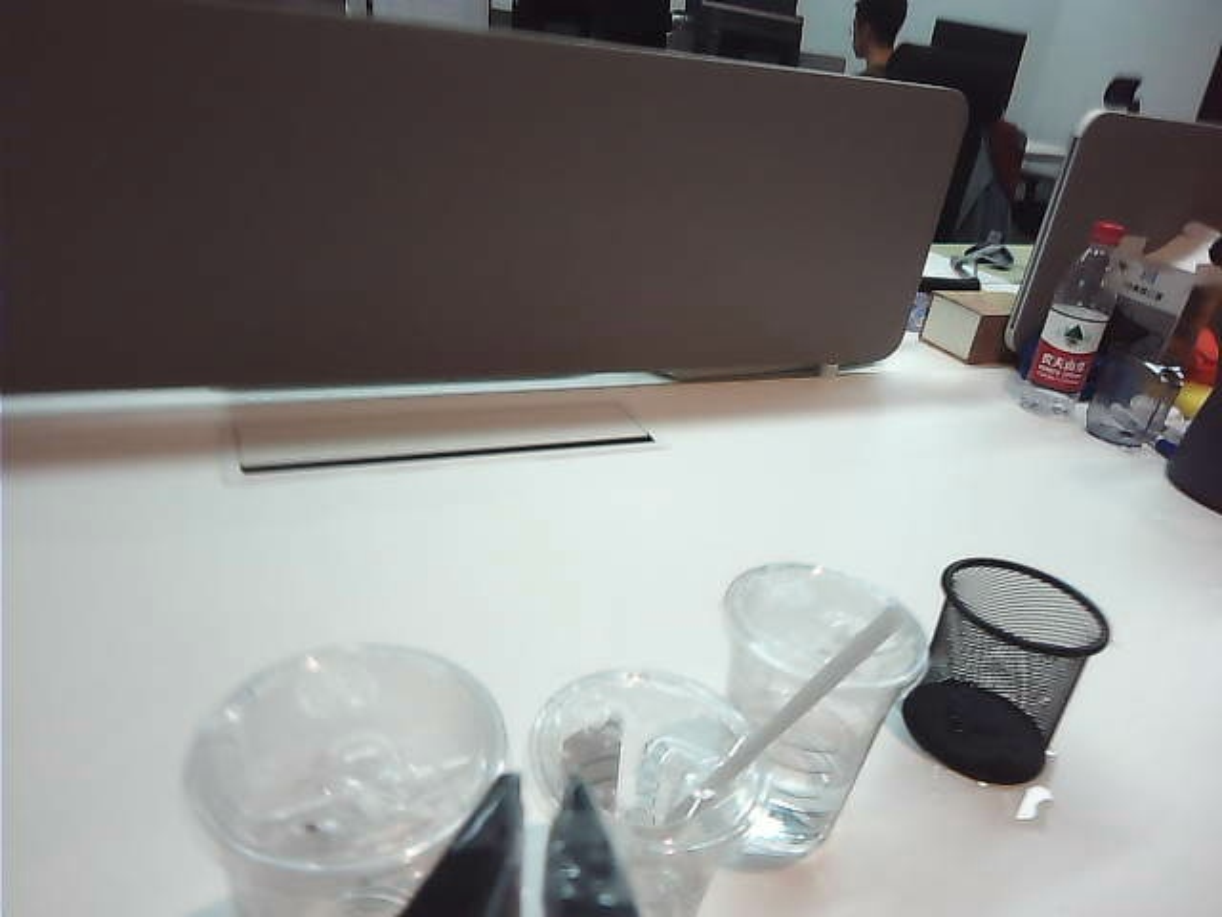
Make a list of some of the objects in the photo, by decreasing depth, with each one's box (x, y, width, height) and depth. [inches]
1. black office chair: [886, 44, 122, 197], 94.4 in
2. cardboard box: [920, 290, 96, 75], 48.0 in
3. plastic water bottle: [1018, 222, 107, 193], 40.5 in
4. clear glass cup: [1086, 352, 98, 95], 40.0 in
5. black mesh pen holder: [903, 558, 206, 225], 18.3 in
6. clear glass cup: [724, 564, 204, 303], 15.9 in
7. clear plastic cup: [531, 671, 233, 246], 13.6 in
8. white straw: [672, 606, 231, 212], 11.5 in
9. clear plastic cup: [183, 646, 323, 271], 10.3 in

